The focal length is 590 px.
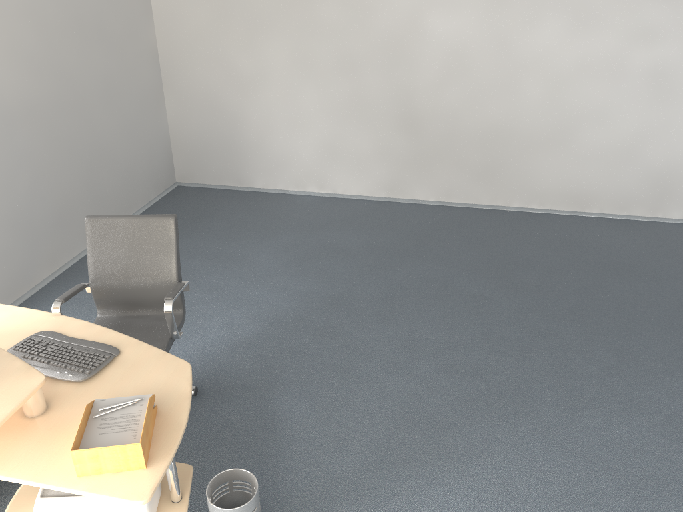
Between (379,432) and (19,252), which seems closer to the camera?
(379,432)

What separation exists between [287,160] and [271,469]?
3.87 m

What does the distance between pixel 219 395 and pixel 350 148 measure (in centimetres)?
329

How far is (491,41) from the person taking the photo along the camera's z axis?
528 centimetres

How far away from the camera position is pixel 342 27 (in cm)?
550

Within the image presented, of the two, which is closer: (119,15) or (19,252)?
(19,252)

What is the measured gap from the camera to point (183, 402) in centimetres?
231

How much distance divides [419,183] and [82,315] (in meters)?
3.40

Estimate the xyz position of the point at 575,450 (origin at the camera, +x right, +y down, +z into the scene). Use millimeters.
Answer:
(1211, 1004, 3055)

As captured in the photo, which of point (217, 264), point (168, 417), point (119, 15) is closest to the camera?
point (168, 417)

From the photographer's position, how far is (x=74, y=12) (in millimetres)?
4696

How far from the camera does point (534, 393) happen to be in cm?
345

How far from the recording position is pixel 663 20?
4.93m

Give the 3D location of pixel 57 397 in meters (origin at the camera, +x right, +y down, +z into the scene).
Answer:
(-1.12, 0.56, 2.34)

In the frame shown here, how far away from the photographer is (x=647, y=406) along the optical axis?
3.35 m

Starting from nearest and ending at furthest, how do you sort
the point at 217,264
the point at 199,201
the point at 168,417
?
the point at 168,417
the point at 217,264
the point at 199,201

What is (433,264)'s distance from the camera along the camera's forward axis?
4893mm

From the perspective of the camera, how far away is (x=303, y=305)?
14.2 ft

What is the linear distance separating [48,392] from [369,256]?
3.06 meters

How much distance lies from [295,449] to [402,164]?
3578 mm

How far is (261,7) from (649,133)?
12.3 feet

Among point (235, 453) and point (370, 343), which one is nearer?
point (235, 453)

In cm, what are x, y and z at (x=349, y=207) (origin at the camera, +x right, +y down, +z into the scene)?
(8, -50, 601)
